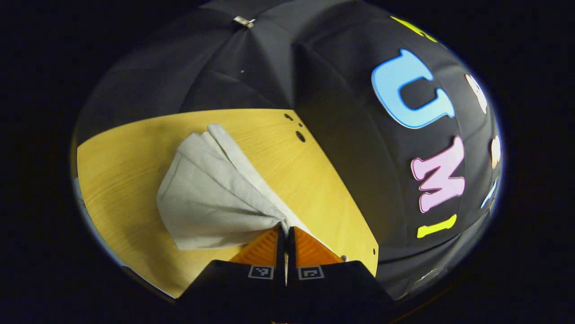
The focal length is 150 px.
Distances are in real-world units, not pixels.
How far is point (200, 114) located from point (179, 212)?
0.223 meters

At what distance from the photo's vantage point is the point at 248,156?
0.961ft

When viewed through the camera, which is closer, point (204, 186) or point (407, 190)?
point (204, 186)

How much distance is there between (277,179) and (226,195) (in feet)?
0.563

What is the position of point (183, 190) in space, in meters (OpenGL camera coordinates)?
(-0.124, -0.035, -0.136)

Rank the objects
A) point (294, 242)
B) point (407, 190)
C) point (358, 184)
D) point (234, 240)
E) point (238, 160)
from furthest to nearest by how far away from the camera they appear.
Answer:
point (358, 184)
point (407, 190)
point (238, 160)
point (234, 240)
point (294, 242)

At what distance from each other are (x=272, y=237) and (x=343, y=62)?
0.608 meters

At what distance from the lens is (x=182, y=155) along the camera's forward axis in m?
0.149

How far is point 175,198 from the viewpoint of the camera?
126 mm

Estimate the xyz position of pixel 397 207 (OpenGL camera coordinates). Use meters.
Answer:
(0.478, -0.213, -0.467)

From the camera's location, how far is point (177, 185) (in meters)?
0.133

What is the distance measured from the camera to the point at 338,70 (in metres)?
0.407

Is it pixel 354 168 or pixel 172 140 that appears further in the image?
pixel 354 168

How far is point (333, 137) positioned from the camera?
0.583 meters

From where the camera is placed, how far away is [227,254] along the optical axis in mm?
143

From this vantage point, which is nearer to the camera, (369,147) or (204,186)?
(204,186)

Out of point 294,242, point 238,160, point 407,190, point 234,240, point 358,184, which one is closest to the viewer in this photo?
point 294,242

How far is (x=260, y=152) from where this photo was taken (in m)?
0.332

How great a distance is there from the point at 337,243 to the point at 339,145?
0.436 meters

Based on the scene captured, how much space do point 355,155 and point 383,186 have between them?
0.652 ft

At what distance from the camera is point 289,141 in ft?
1.568

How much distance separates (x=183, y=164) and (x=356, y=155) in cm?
58.8

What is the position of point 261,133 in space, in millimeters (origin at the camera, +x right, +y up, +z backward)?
(-72, 94, -378)
